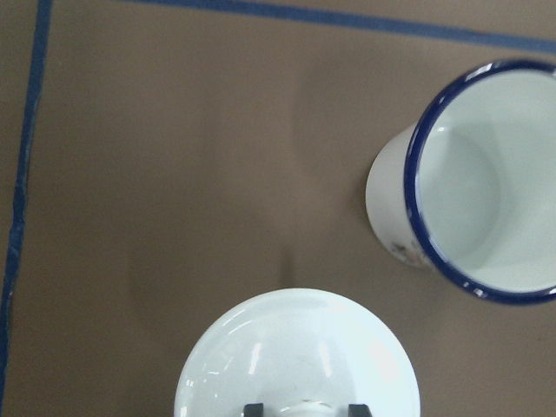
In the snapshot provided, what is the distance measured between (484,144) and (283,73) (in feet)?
0.486

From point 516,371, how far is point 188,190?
0.276m

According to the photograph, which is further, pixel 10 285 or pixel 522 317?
pixel 522 317

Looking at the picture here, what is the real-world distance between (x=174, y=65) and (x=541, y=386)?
36.0 centimetres

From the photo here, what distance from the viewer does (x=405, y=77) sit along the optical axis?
303 mm

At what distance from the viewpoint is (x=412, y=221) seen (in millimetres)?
197

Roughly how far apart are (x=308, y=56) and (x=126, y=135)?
0.477ft

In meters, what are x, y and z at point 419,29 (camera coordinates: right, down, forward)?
(0.107, -0.137, 0.304)

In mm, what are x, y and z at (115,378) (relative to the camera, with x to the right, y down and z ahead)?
(-114, 118, 283)

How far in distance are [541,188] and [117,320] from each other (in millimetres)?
293

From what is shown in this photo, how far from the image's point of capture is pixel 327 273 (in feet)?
0.965

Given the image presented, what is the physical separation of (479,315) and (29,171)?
0.339 m

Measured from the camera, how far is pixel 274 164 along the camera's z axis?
0.296 m

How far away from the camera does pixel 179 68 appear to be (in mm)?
294

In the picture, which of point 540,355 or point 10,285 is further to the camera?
point 540,355

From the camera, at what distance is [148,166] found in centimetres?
29.1

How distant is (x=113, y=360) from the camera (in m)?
0.284

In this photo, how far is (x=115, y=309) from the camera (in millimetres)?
285

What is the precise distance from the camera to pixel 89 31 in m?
0.291

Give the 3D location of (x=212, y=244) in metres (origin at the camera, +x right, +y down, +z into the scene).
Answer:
(-0.047, 0.025, 0.292)
